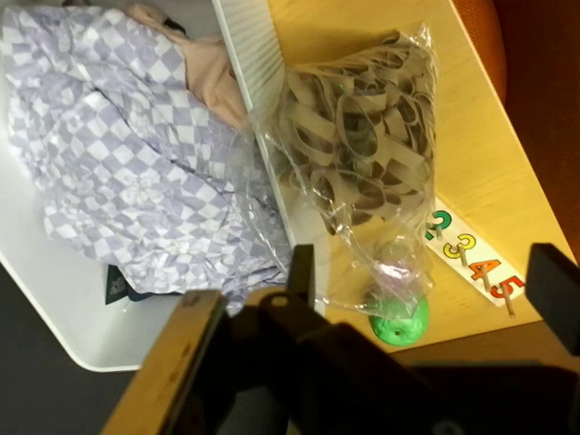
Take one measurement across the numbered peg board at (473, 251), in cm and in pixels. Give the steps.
True size ≈ 5.4 cm
Edge pixels: (456, 270), (484, 240)
Size in pixels = sqrt((484 - 456)^2 + (270 - 240)^2) = 41 px
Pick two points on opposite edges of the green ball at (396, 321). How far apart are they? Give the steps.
True size ≈ 7.5 cm
Edge pixels: (369, 321), (428, 321)
Size in pixels = 428 - 369 = 59 px
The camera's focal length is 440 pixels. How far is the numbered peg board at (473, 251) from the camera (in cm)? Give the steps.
Depth = focal length * true size / size in pixels = 440 * 5.4 / 41 = 58.0 cm
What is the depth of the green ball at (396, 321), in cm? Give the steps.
Depth = focal length * true size / size in pixels = 440 * 7.5 / 59 = 55.9 cm
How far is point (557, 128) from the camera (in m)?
0.634
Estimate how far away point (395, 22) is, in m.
0.431
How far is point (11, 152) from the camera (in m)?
0.447
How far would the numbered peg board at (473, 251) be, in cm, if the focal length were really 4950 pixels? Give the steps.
Depth = focal length * true size / size in pixels = 4950 * 5.4 / 41 = 652.0 cm
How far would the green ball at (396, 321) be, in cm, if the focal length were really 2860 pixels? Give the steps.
Depth = focal length * true size / size in pixels = 2860 * 7.5 / 59 = 363.6 cm
